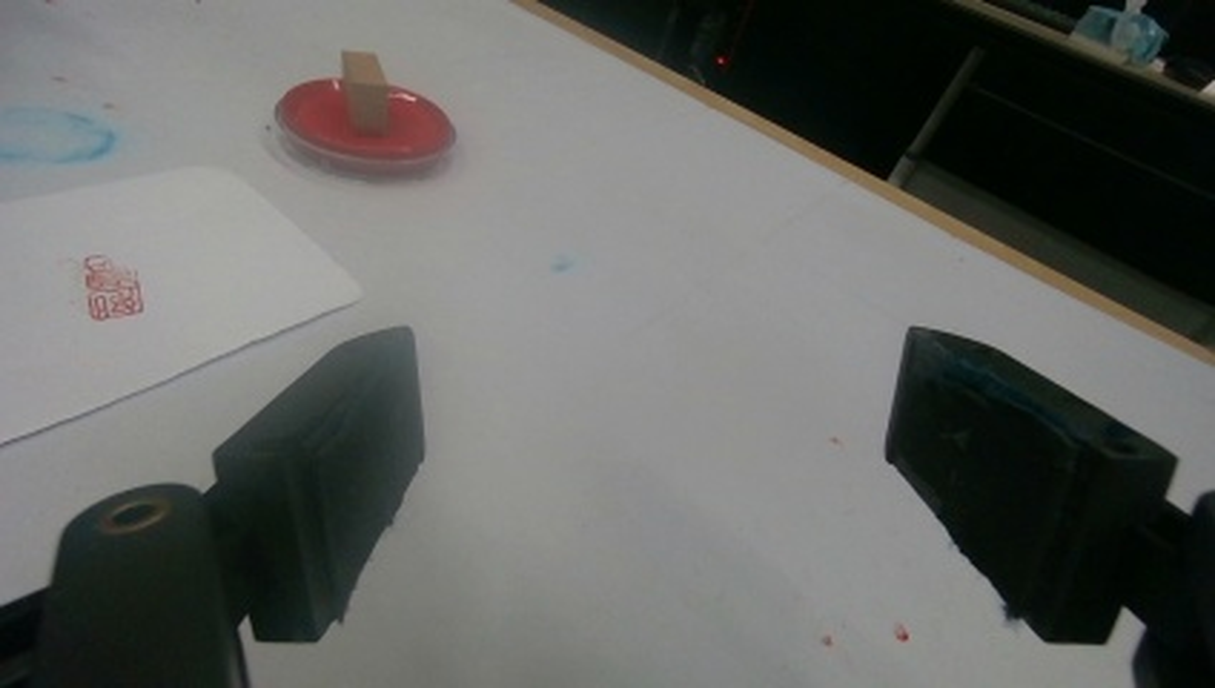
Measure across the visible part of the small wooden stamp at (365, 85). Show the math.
True span ~ 3.7 cm
Endpoints: (365, 53), (365, 133)
Apparent span = 133 - 53 = 80 px
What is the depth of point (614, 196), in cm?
33.1
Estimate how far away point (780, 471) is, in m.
0.214
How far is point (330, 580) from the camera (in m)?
0.068
